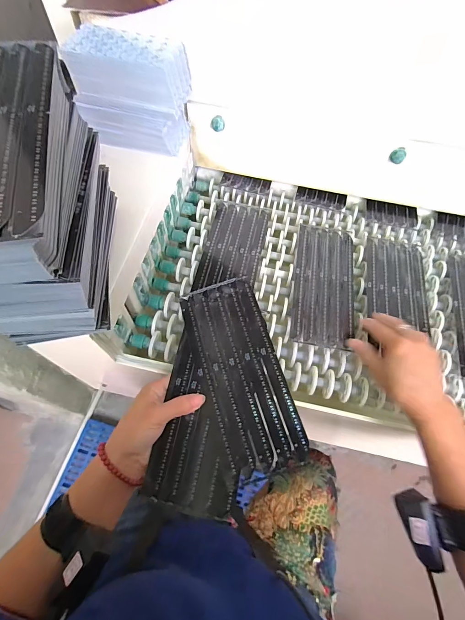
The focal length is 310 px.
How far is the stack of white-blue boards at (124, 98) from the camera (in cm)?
46.6
